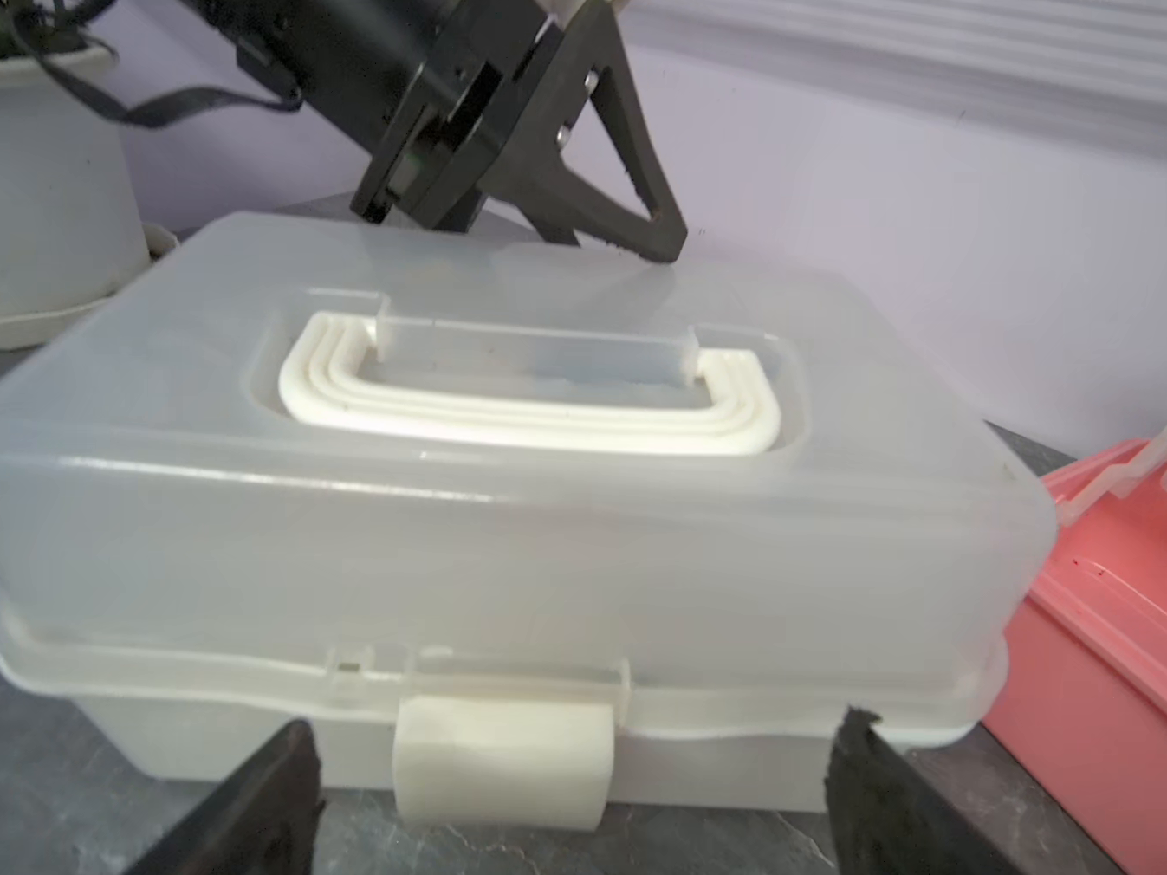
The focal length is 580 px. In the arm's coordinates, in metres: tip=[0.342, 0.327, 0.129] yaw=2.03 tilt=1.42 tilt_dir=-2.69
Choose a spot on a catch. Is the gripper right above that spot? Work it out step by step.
Catch: pixel (502, 764)
Spot straight below the gripper: below the image
Gap right in the image ≈ -0.012 m
Gap up in the image ≈ 0.024 m
Image right, in the arm's axes = (cos(yaw), sin(yaw)) = (cos(2.03), sin(2.03)) = (-0.443, 0.896)
Image up, in the arm's axes = (-sin(yaw), cos(yaw)) = (-0.896, -0.443)
Move = gap right * image right + gap up * image up = -0.012 * (-0.443, 0.896) + 0.024 * (-0.896, -0.443) = (-0.016, -0.021) m
Goal = tip + move = (0.342, 0.327) + (-0.016, -0.021) = (0.326, 0.306) m
Distance to move = sqrt((-0.016)^2 + (-0.021)^2) = 0.026 m
Lined up (within 0.02 m)? 0.026 >= 0.02, so no
